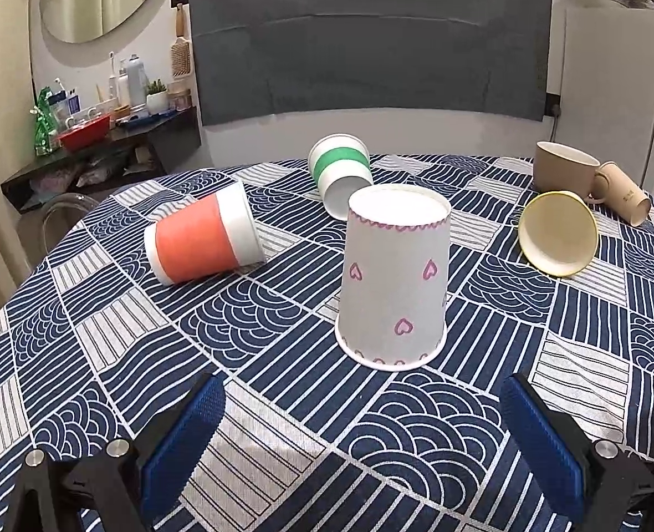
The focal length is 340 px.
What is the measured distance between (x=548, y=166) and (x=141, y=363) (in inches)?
19.42

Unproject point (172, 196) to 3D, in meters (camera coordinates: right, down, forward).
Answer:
(-0.225, -0.101, 0.451)

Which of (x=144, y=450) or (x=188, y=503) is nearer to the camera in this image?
(x=144, y=450)

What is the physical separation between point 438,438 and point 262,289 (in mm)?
168

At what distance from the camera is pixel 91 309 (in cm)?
25.1

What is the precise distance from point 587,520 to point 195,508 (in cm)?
15.7

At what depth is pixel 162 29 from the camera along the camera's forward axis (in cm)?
78.0

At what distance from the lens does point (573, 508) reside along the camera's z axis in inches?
1.88

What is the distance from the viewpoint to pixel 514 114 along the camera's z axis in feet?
3.15

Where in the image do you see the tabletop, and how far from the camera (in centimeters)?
(306, 452), 15.1 centimeters

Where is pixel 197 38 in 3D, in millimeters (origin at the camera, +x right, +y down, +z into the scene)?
(-412, -691, 819)

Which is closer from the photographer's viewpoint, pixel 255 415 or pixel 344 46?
pixel 255 415

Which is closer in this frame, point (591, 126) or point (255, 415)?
point (255, 415)

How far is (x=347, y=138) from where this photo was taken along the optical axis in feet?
1.21

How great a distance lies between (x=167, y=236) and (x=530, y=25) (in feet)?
4.03

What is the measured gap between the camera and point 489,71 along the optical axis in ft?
2.90

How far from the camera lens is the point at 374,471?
0.14 m

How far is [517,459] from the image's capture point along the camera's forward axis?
13.2 cm
